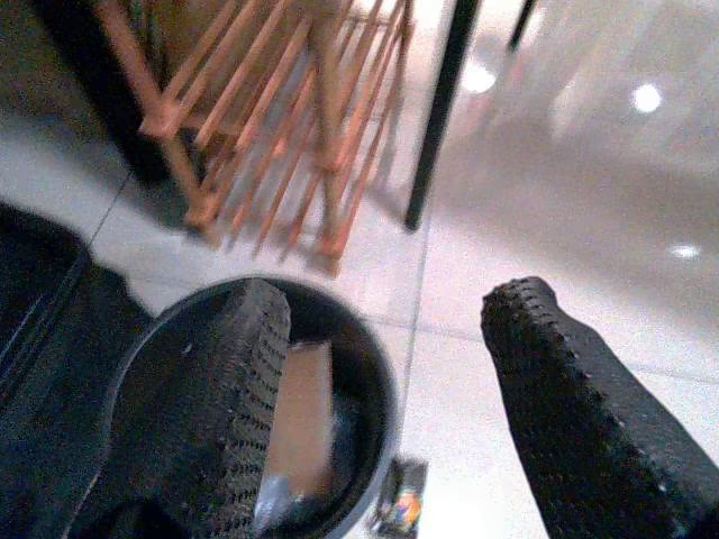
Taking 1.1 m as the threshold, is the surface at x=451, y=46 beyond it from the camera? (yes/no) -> no
